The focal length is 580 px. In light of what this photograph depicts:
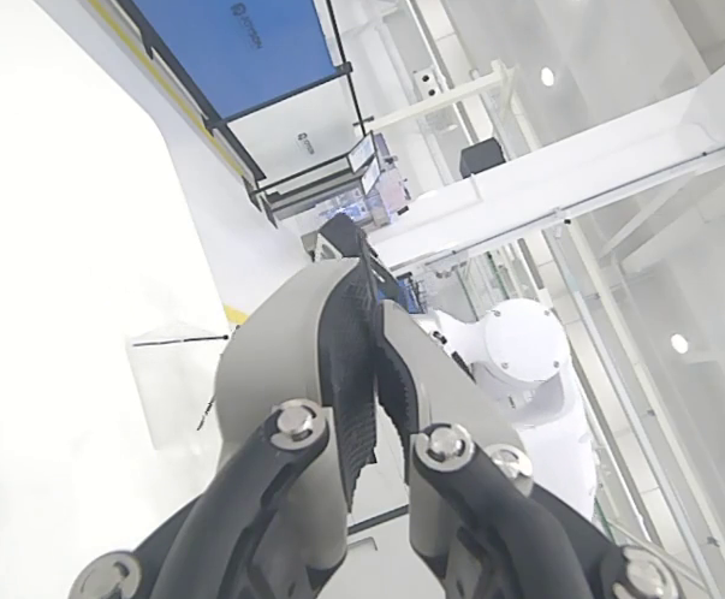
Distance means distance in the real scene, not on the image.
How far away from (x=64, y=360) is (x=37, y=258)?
0.075 m

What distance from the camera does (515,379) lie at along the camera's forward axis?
1.370ft

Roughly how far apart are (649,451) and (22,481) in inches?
227.69

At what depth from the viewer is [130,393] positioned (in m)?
0.408

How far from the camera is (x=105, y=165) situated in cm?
51.9

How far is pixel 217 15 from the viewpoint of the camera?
263.0 cm

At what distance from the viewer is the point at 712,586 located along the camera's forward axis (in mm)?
4737

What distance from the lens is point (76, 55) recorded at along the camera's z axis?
54.8 centimetres

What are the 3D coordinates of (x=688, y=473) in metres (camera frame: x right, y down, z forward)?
(2.994, 1.591, 4.878)

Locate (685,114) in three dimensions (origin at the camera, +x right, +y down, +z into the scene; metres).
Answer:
(2.020, -1.153, 3.321)

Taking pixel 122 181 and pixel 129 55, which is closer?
pixel 122 181

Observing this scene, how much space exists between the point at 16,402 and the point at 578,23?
5562mm

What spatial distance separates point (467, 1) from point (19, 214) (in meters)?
6.566

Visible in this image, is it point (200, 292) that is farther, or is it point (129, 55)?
point (129, 55)

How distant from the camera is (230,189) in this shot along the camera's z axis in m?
3.407

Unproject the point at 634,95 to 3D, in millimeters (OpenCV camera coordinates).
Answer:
(2240, -1677, 4389)

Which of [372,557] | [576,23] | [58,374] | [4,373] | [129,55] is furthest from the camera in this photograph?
[576,23]

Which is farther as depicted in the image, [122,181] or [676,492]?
[676,492]

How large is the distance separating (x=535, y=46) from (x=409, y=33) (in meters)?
1.351

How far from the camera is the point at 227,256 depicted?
2.849 meters

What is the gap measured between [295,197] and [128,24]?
1.688m

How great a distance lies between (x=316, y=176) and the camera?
406.3 centimetres

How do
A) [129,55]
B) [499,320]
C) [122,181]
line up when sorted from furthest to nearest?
[129,55] → [122,181] → [499,320]
